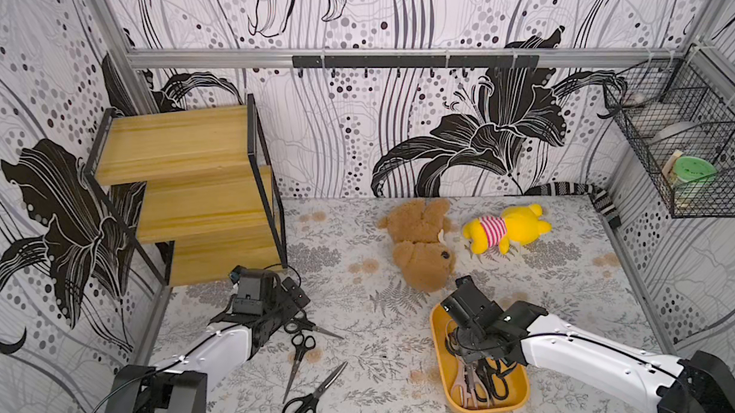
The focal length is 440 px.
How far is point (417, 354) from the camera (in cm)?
94.2
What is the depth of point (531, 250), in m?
1.127
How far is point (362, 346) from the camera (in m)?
0.958
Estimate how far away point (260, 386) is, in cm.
90.2
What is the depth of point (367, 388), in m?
0.897
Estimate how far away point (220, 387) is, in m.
0.903
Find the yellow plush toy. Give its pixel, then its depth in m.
(481, 234), 1.073 m
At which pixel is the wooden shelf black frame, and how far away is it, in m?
(210, 210), 0.988 m
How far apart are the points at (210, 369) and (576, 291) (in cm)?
84.7
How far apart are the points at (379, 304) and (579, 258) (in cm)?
52.1
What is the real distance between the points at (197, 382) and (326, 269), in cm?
62.5
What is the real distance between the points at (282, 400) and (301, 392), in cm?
4.0
